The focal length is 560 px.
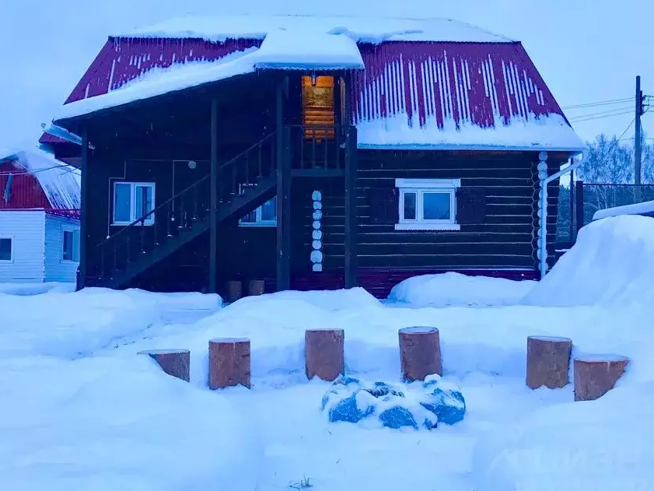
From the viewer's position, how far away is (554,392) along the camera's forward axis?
484cm

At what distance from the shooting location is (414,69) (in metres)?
14.1

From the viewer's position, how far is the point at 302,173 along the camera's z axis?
10.9m

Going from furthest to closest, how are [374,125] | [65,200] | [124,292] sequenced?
[65,200]
[374,125]
[124,292]

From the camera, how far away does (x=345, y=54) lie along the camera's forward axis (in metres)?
10.3

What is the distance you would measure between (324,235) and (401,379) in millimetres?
7839

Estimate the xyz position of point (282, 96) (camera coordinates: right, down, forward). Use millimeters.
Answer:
(-862, -2908, 11020)

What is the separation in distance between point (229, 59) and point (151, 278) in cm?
548

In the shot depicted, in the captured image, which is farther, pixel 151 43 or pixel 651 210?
pixel 651 210

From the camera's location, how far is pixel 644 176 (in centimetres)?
5273

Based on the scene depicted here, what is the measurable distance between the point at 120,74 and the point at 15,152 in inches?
354

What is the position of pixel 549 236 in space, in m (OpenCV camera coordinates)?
(5.20, -0.22, 13.12)

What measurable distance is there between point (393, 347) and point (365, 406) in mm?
1205

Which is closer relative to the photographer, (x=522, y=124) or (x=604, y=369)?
(x=604, y=369)

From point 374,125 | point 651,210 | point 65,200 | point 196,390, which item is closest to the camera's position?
point 196,390

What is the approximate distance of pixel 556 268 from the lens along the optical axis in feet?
25.4

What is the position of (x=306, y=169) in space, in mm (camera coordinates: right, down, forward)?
(-404, -1471, 10909)

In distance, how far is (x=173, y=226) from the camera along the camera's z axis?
500 inches

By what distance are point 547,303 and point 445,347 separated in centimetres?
250

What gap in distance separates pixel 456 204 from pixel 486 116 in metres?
2.16

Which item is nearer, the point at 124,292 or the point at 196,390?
the point at 196,390

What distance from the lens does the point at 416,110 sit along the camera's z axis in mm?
13075

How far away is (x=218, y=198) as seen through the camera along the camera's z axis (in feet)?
39.4
